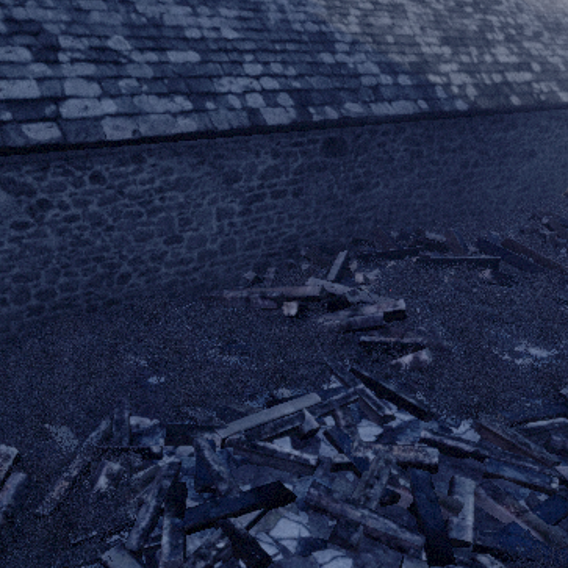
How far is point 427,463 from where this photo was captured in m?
5.21

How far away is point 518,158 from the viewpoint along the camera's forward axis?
45.4 ft

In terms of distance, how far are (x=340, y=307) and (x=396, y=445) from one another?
9.83ft

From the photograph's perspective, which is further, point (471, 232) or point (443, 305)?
point (471, 232)

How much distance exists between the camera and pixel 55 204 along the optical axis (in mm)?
6914

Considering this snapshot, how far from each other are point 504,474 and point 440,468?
0.62m

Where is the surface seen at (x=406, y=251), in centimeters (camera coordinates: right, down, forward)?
(245, -57, 1067)

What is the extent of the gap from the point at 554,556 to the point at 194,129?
6798mm

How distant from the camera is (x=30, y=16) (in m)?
7.24

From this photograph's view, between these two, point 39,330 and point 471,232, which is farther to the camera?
point 471,232

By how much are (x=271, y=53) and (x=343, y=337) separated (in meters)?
5.08

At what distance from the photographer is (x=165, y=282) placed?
8373mm

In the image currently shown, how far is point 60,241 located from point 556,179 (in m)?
13.9

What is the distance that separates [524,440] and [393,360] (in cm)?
190

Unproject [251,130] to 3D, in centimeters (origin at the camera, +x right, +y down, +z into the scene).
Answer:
(-55, -232, 835)

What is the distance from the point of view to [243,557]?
3.98 meters

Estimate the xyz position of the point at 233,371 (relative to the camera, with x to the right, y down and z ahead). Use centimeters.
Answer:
(-65, 114, 625)

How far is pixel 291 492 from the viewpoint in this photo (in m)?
4.60

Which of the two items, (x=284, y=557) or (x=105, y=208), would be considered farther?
(x=105, y=208)

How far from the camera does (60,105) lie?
6814mm

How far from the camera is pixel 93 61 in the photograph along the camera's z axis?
24.3 ft

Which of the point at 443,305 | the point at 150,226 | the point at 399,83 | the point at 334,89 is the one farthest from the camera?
the point at 399,83

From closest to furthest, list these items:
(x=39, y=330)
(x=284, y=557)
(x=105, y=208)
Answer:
(x=284, y=557) → (x=39, y=330) → (x=105, y=208)
